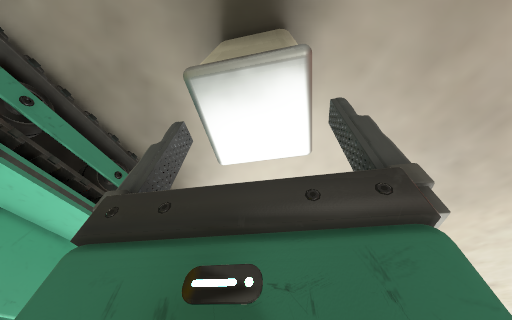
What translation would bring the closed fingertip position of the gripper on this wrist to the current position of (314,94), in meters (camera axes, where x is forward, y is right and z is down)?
(0.121, 0.083, -0.063)

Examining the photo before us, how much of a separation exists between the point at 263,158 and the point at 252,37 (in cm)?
12.8

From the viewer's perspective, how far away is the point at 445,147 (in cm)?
32.1

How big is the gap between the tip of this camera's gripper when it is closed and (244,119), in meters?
0.010

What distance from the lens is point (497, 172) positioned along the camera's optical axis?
0.353m

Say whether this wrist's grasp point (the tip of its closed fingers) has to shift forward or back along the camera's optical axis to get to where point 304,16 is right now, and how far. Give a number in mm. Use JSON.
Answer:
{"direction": "forward", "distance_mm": 64}

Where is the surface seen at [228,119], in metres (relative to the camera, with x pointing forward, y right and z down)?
(0.154, -0.022, -0.033)

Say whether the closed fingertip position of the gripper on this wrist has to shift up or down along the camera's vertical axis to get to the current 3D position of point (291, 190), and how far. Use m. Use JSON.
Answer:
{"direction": "down", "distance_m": 0.040}

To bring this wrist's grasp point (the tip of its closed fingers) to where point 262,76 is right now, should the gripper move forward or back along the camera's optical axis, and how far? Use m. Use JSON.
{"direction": "back", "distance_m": 0.018}

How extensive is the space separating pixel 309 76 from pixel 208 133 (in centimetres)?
9.1

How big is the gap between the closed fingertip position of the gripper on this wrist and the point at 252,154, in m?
0.037

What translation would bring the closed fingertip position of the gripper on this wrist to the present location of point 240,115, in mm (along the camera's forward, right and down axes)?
(2, -12, -5)

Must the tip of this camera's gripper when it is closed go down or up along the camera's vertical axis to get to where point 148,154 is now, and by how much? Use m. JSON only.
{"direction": "down", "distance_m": 0.027}

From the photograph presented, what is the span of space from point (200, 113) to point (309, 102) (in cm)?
8.5

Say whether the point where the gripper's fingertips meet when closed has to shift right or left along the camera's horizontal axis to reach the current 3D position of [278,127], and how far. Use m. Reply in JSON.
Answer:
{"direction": "right", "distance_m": 0.019}

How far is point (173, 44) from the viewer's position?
0.236 meters

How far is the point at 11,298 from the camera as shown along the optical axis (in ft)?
0.772

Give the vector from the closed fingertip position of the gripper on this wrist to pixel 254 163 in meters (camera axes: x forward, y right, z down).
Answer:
(0.208, -0.003, 0.037)

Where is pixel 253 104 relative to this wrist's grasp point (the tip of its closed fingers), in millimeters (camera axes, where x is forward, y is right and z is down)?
(-5, -2, -12)

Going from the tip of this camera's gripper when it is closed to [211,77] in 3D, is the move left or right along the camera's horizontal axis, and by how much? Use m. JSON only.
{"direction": "left", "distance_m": 0.031}
